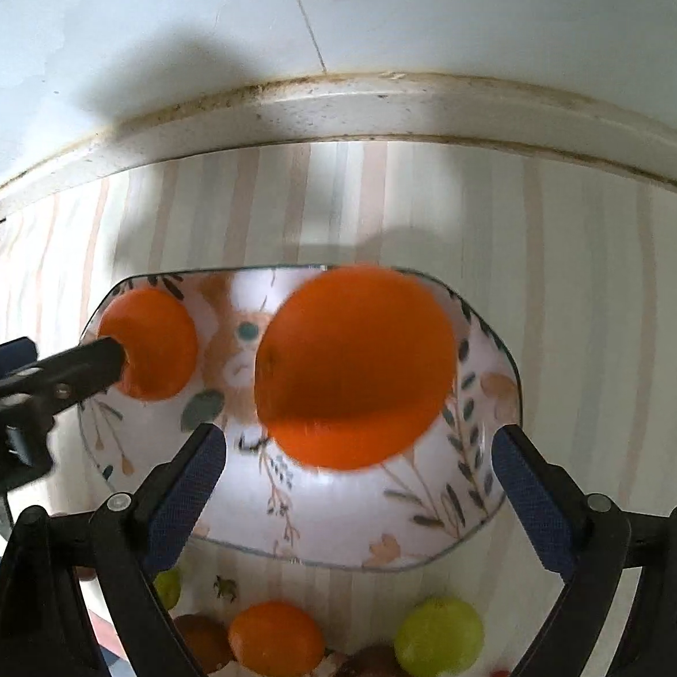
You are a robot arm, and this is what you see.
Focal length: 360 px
**I'd like to know the width of the larger orange at <354, 371>.**
Probably around 7.2 cm.

